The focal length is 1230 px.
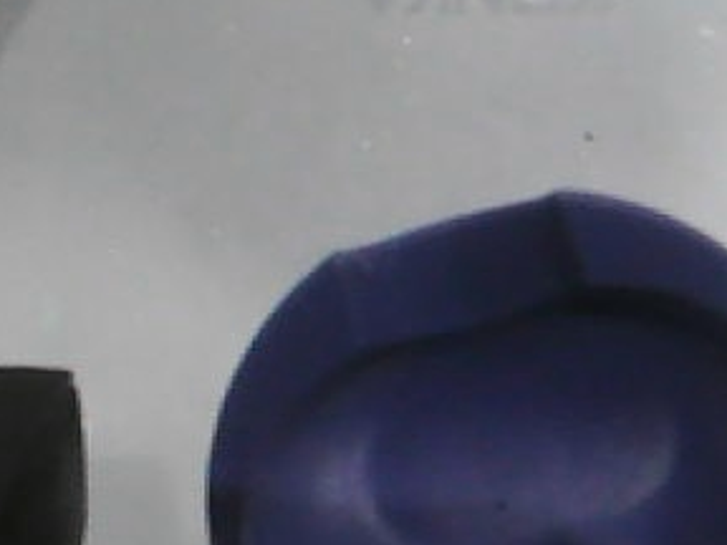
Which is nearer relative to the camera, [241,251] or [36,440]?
[36,440]

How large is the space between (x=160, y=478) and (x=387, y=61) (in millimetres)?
70

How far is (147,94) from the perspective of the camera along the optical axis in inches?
6.80

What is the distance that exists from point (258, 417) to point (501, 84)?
0.228 ft

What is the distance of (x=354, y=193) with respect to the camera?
174 millimetres

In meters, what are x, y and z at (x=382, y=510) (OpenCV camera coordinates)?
(0.002, 0.024, 0.127)

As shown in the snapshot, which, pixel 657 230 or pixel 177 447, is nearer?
pixel 657 230

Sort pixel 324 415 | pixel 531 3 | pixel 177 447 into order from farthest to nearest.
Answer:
pixel 177 447 > pixel 531 3 > pixel 324 415

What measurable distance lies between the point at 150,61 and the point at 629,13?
0.07m

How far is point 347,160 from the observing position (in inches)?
6.82

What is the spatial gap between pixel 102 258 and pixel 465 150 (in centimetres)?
5.4

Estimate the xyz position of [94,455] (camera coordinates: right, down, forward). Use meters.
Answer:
(-0.039, 0.026, 0.187)

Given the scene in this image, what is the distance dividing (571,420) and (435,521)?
0.056 feet

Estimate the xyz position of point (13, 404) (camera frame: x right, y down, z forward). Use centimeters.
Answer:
(-2.7, 1.0, 10.1)

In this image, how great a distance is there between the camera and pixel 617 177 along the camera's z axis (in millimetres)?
171

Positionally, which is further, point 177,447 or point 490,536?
point 177,447

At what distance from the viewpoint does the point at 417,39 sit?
168mm

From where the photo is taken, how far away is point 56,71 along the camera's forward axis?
0.17 meters

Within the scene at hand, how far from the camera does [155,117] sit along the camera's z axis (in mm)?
174

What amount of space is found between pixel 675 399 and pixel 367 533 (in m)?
0.03

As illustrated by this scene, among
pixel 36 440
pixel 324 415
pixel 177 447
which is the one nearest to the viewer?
pixel 36 440

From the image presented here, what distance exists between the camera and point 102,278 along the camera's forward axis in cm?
18.0

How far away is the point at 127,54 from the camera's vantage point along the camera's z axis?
17.2 cm
